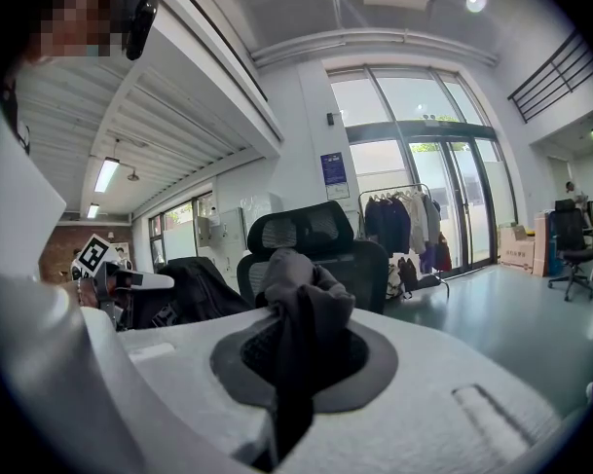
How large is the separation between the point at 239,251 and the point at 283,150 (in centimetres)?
163.0

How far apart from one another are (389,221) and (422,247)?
57.8 cm

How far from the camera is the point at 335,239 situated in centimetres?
43.9

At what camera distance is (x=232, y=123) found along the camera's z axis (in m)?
1.256

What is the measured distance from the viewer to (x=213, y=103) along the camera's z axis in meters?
0.947

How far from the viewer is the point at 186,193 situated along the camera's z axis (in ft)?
8.880

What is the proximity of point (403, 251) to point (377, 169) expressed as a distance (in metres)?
1.347

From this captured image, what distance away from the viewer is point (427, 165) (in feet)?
5.687

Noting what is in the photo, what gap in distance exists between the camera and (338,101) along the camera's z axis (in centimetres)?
205.4

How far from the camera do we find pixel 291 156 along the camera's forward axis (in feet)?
6.652

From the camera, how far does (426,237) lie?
1.385 m

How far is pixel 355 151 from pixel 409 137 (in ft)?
3.215

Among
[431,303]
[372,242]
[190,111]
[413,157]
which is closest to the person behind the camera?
[372,242]

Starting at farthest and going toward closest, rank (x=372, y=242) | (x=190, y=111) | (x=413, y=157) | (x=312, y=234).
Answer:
(x=413, y=157) → (x=190, y=111) → (x=312, y=234) → (x=372, y=242)

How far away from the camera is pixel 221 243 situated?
1922 millimetres

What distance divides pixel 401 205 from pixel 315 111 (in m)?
1.958

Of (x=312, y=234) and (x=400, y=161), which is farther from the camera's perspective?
(x=400, y=161)

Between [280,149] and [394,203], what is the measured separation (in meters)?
1.814

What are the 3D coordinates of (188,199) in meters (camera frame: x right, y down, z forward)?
(-2.554, -0.858, 2.996)

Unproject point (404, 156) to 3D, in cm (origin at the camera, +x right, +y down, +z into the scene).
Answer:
(173.0, -128.7, 182.4)

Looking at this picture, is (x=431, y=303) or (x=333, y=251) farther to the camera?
(x=431, y=303)

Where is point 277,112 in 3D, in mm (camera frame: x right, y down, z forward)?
(-349, -2150, 2065)
